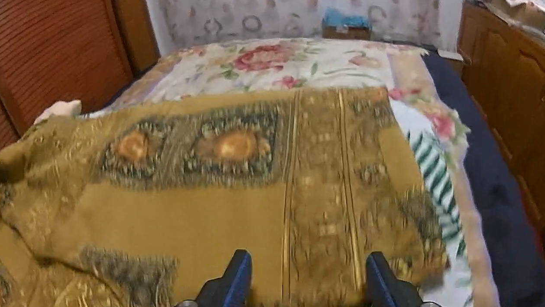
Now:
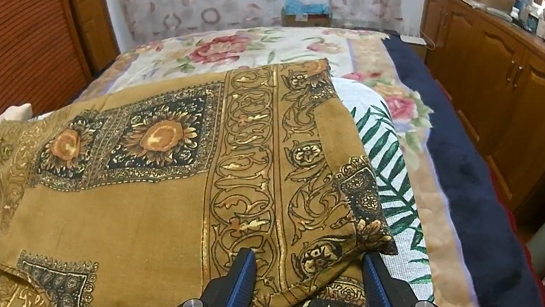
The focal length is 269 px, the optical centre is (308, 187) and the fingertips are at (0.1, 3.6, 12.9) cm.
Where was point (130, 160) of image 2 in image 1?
[206, 166]
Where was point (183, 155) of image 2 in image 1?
[259, 166]
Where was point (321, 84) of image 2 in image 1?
[383, 111]
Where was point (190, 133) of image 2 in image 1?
[264, 146]
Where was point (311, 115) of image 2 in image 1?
[375, 140]
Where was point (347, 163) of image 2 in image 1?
[409, 186]
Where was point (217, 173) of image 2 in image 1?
[294, 185]
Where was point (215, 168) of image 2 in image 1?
[292, 180]
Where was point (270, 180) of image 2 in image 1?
[342, 195]
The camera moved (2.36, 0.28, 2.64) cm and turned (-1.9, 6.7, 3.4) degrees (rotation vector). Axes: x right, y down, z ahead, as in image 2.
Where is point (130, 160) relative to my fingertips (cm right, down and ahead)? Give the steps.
Match in image 1: (206, 166)
Lens distortion: too large to triangulate
Estimated depth ≈ 15.1 cm
Right of the camera ≈ -12.0 cm
Down from the camera ≈ -1.8 cm
Offset = (right, down, depth) − fingertips = (-12.0, -1.8, 15.1) − (0.1, 3.6, 12.9) = (-12.1, -5.4, 2.2) cm
If I closed now, would that point be between the fingertips? no
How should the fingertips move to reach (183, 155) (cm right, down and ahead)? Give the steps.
Match in image 1: (259, 166)
Lens distortion: too large to triangulate
Estimated depth ≈ 15.3 cm
Right of the camera ≈ -7.8 cm
Down from the camera ≈ -2.0 cm
Offset = (right, down, depth) − fingertips = (-7.8, -2.0, 15.3) − (0.1, 3.6, 12.9) = (-7.9, -5.6, 2.4) cm
If I closed now, would that point be between the fingertips? no
